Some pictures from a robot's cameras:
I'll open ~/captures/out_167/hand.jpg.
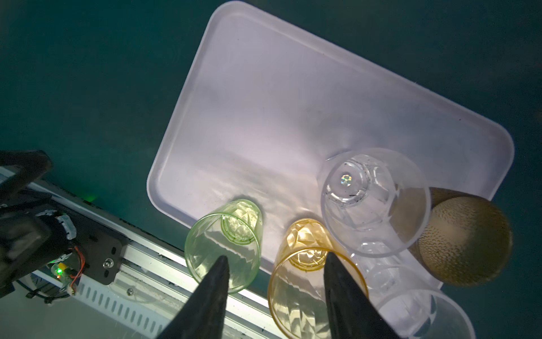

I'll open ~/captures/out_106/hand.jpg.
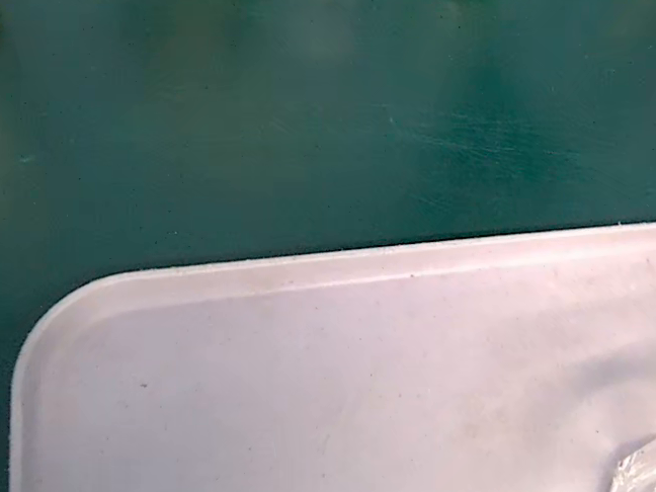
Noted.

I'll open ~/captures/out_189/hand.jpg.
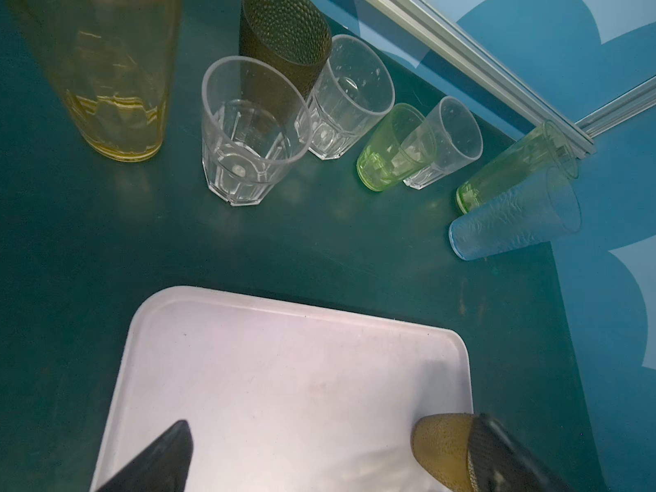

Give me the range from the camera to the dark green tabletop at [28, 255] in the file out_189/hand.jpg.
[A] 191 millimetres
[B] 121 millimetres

A

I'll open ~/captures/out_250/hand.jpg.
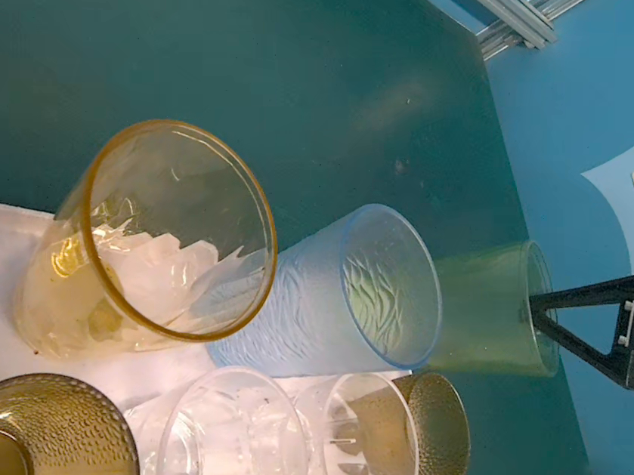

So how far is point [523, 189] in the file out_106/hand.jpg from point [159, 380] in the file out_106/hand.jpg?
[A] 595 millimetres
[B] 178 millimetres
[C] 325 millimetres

B

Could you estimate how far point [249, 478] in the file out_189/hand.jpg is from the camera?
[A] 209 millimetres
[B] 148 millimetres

A

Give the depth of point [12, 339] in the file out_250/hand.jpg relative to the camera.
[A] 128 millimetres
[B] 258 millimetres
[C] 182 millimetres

B

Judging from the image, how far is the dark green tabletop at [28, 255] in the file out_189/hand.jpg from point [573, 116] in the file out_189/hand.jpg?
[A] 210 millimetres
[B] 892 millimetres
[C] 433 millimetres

B

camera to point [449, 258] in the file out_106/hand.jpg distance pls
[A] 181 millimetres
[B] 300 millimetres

B

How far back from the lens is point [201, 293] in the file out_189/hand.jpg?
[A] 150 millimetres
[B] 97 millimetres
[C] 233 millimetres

C

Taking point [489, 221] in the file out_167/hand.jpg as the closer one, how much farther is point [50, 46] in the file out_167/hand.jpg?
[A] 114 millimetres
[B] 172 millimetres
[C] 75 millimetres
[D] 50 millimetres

A

